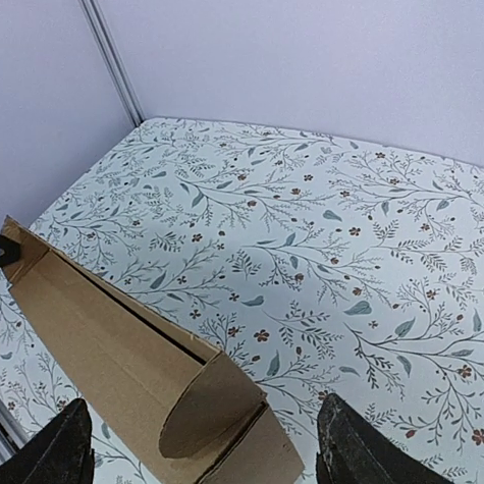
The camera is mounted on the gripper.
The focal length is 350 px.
Is the robot's tool lined up with the cardboard at (191, 415), allowing 0.4 in of error?
no

What is the distance between the camera and the cardboard at (191, 415) (inches)? No need to be exact. Just the number.
5

